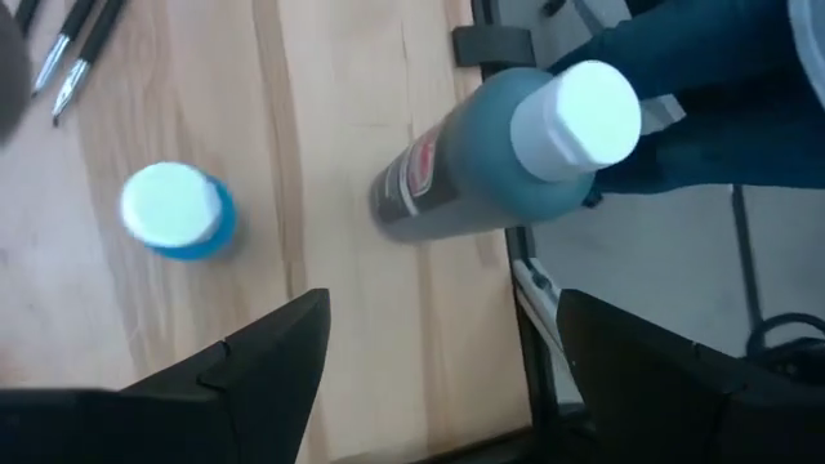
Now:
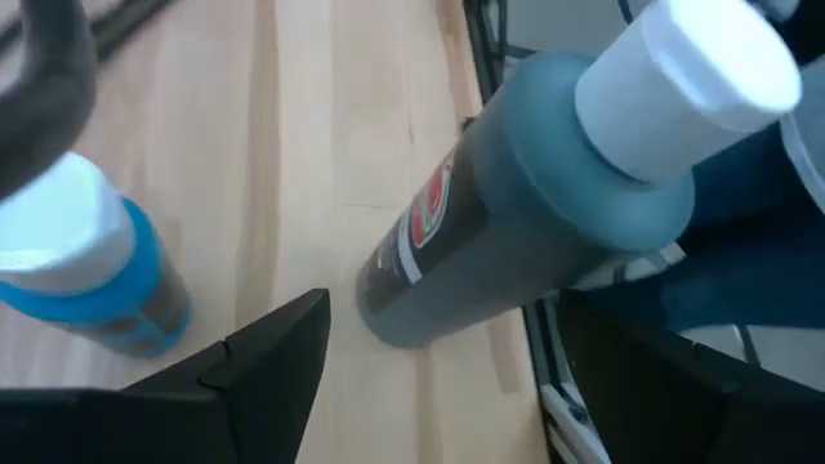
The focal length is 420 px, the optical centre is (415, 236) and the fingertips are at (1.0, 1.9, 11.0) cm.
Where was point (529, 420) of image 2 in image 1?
[503, 288]
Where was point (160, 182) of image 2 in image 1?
[199, 125]
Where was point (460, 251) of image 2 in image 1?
[443, 207]
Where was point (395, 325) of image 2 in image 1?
[401, 234]
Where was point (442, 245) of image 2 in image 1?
[431, 200]
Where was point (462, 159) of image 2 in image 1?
[440, 147]
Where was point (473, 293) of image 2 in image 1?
[455, 228]
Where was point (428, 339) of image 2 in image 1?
[427, 241]
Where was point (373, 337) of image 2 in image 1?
[384, 239]
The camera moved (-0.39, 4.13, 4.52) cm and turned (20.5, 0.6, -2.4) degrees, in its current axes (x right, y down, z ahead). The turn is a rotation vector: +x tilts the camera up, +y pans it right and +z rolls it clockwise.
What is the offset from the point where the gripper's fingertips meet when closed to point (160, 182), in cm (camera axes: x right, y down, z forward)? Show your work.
In image 1: (199, 125)
Lens distortion: small
Corrected for the turn = (199, 125) rotated by (-20.5, -0.6, 2.4) degrees = (202, 269)
Disparity in y = 269 - 182 = 87 px
Pixels from centre = 269 - 236 = 33 px
Depth = (focal length × move down - pixels from centre × move ahead) / disparity = (420 × 4.13 - 33 × 4.52) / 87 = (1734.6 - 149.16) / 87 = 1585.44 / 87 = 18.2 cm
Right of the camera ≈ -11.2 cm
Down from the camera ≈ -2.4 cm
From the fingertips = (right, down, depth) - fingertips = (-11.2, -2.4, 18.2) - (1.0, 1.9, 11.0) = (-12.2, -4.3, 7.2) cm
Would the fingertips close on that exact spot? no
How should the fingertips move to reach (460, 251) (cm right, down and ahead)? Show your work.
In image 1: (443, 207)
Lens distortion: small
Corrected for the turn = (443, 207) rotated by (-20.5, -0.6, 2.4) degrees = (438, 362)
Disparity in y = 362 - 251 = 111 px
Pixels from centre = 362 - 236 = 126 px
Depth = (focal length × move down - pixels from centre × move ahead) / disparity = (420 × 4.13 - 126 × 4.52) / 111 = (1734.6 - 569.52) / 111 = 1165.08 / 111 = 10.5 cm
Right of the camera = (x - centre x) × depth / focal length = (460 - 415) × 10.5 / 420 = 1.1 cm
Down from the camera = (y - centre y) × depth / focal length = (251 - 236) × 10.5 / 420 = 0.4 cm
From the fingertips = (right, down, depth) - fingertips = (1.1, 0.4, 10.5) - (1.0, 1.9, 11.0) = (0.1, -1.5, -0.5) cm
Would the fingertips close on that exact spot? maybe
